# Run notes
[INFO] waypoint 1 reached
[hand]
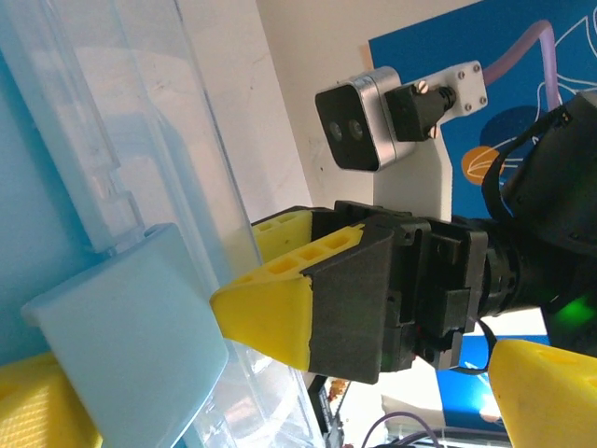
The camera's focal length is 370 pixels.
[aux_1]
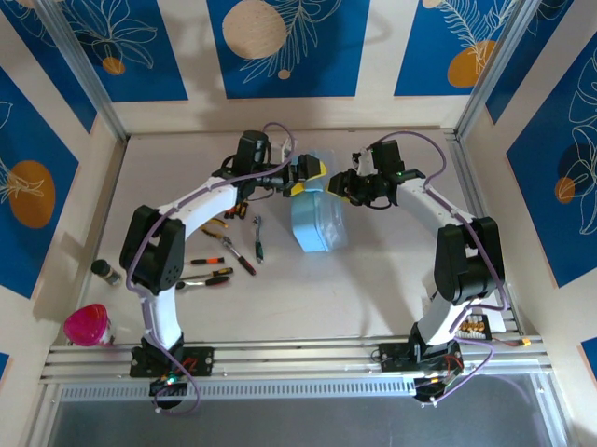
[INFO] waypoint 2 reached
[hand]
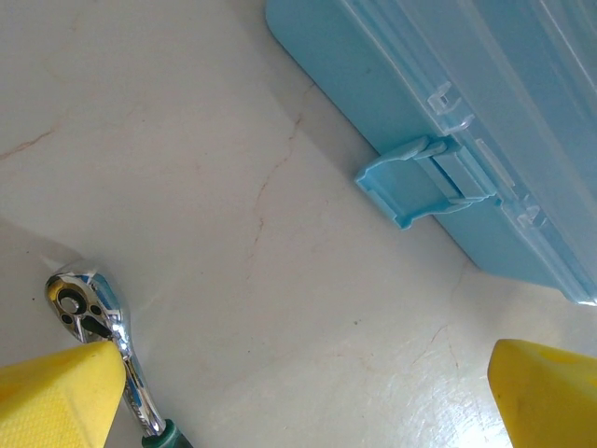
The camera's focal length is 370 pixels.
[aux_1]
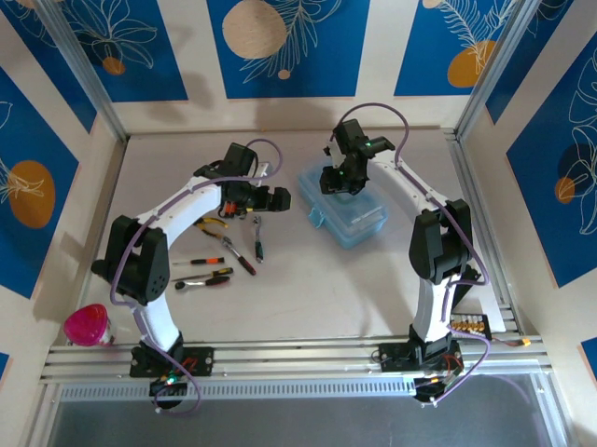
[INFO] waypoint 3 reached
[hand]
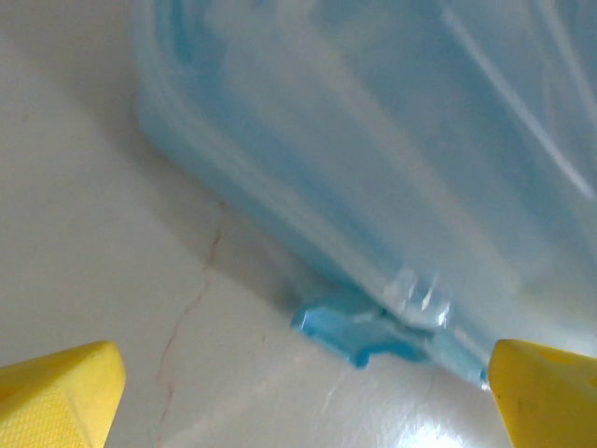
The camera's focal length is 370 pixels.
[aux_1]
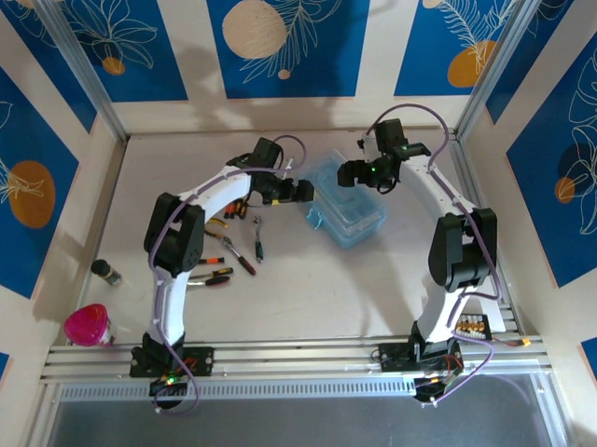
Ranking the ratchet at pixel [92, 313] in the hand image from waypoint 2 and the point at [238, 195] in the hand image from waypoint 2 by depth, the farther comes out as the point at [238, 195] in the hand image from waypoint 2.
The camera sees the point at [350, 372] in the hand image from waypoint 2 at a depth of 234 millimeters.
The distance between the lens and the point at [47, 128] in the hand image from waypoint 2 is 161 millimeters.
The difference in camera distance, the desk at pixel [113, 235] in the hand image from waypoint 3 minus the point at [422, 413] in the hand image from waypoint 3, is -94 millimeters.
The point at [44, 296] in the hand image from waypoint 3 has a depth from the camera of 122 millimeters.
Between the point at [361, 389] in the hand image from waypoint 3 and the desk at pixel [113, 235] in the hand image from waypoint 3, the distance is 148 millimeters.
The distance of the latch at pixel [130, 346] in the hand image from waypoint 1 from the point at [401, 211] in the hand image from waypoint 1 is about 130 millimeters.
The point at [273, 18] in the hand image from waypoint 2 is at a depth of 189 millimeters.
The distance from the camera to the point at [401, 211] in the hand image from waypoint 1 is 174 millimeters.
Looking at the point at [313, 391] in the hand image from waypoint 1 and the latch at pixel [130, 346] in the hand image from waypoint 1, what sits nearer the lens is the latch at pixel [130, 346] in the hand image from waypoint 1.
